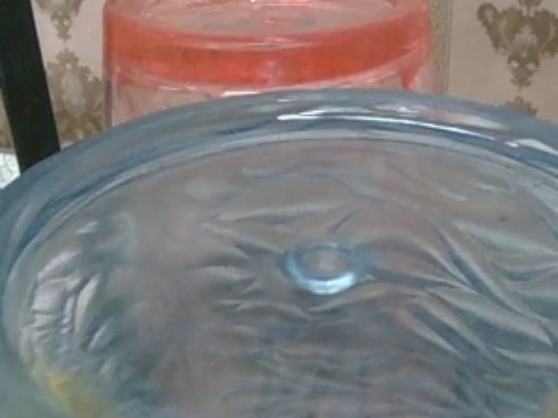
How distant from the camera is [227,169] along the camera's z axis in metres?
0.125

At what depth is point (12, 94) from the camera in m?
0.152

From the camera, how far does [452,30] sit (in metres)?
0.361

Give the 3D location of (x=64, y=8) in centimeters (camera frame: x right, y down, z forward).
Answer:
(-13.3, -12.5, 45.4)

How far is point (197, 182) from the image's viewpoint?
0.401 ft

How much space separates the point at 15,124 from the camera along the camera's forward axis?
0.154 metres

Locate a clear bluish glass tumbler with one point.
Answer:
[328,282]

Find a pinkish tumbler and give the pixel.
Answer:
(266, 29)

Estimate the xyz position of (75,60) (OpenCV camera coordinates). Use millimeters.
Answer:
(-130, -95, 469)

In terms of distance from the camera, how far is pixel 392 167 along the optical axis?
12.6 cm

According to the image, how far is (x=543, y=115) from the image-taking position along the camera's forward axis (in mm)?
361

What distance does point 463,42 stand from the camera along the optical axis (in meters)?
0.361
